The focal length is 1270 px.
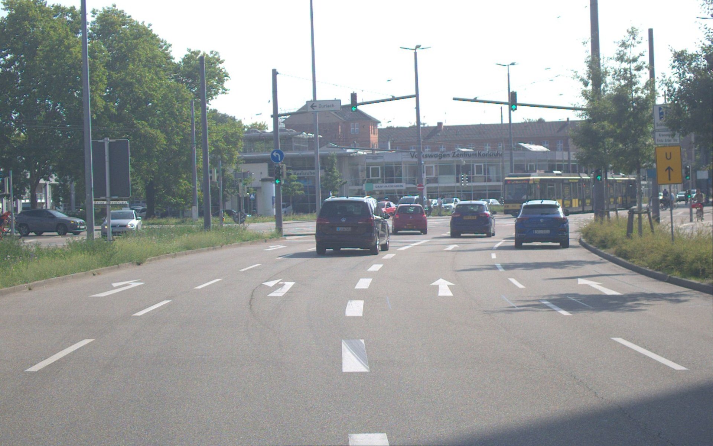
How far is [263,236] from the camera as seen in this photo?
47649mm

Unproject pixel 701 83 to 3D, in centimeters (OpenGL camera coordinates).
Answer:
(611, 236, -2238)

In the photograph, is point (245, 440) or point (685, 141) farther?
point (685, 141)

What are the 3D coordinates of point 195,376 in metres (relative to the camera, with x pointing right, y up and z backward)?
(-1.44, -1.42, -11.53)

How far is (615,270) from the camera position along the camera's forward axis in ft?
95.2

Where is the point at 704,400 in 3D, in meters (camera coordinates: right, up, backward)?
(2.78, -1.43, -10.10)

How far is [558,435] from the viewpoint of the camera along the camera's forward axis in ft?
28.0

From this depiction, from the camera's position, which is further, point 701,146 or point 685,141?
point 685,141

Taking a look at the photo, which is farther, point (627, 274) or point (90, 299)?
point (627, 274)

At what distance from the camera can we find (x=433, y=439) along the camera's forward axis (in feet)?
27.7

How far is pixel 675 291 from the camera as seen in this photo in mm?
22365

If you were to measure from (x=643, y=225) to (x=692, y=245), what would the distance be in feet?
29.1

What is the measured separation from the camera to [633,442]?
8341 millimetres

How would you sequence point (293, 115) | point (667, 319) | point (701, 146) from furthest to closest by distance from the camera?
point (293, 115)
point (701, 146)
point (667, 319)

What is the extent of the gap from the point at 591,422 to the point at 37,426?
3.90 m

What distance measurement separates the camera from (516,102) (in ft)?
179

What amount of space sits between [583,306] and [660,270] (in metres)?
8.30

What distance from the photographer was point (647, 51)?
3506 centimetres

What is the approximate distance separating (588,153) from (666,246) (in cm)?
1616

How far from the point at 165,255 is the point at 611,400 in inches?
982

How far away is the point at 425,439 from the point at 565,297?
13.0 meters

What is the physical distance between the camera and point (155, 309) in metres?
18.7

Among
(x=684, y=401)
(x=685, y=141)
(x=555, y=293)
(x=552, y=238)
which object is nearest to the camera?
(x=684, y=401)
